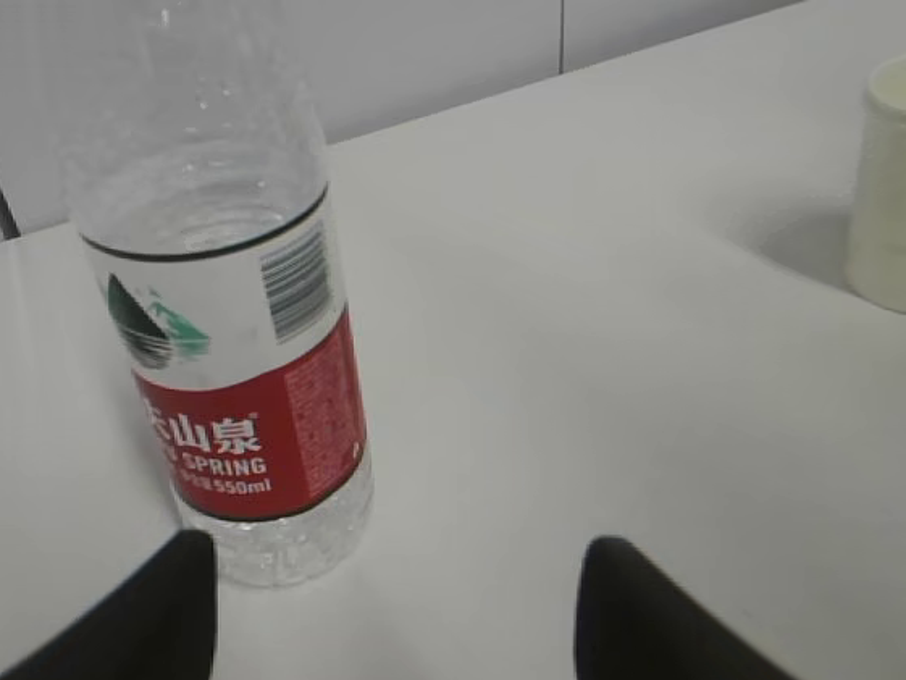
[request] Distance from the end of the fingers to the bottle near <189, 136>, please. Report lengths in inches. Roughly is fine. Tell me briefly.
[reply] 4 inches away.
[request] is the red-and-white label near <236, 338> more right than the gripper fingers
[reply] nope
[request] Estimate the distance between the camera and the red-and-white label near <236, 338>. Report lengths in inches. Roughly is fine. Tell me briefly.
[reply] Estimated at 7 inches.
